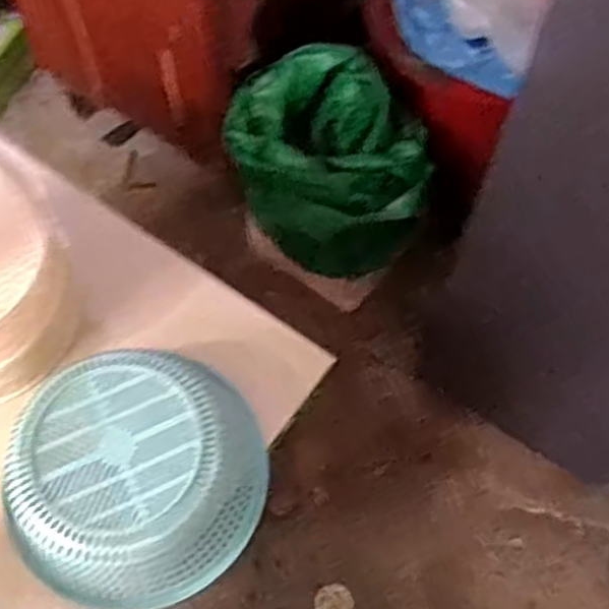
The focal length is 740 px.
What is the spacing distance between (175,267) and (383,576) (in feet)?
2.297

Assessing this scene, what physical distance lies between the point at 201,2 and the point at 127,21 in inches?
6.86

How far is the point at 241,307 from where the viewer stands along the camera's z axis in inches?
34.68

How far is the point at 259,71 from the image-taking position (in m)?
1.189

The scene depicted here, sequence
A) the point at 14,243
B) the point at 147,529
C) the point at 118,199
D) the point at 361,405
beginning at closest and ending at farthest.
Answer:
the point at 147,529 → the point at 14,243 → the point at 361,405 → the point at 118,199

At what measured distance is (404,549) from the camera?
50.92 inches

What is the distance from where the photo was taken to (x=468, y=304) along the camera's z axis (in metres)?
1.394

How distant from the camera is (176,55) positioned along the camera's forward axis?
1.249 meters

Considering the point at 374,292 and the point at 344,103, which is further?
the point at 374,292

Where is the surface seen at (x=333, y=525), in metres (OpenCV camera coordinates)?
(0.053, 0.393, 1.308)

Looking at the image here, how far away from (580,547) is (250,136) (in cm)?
90.1

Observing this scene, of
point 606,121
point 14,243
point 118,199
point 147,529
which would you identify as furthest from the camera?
point 118,199

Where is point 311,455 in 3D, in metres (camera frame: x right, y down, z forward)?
(0.013, 0.278, 1.352)

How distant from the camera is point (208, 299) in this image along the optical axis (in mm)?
888

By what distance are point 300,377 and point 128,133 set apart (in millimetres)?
916

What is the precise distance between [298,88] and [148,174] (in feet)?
1.580

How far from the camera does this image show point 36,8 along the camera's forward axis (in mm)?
1307

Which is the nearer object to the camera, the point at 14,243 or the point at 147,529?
the point at 147,529

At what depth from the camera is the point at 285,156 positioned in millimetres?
1219

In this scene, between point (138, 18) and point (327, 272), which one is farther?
point (327, 272)

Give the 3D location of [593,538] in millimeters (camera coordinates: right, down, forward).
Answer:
(504, 408, 1283)

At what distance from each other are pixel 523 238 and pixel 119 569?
921 mm

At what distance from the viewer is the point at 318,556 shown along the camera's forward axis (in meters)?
1.280
